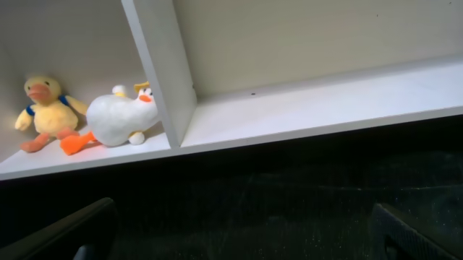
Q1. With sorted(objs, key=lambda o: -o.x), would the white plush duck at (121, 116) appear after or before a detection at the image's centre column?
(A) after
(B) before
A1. (A) after

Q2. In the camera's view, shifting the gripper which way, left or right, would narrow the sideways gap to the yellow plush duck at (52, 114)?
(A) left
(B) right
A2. (A) left

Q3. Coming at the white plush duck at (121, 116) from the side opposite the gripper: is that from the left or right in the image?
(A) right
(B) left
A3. (B) left

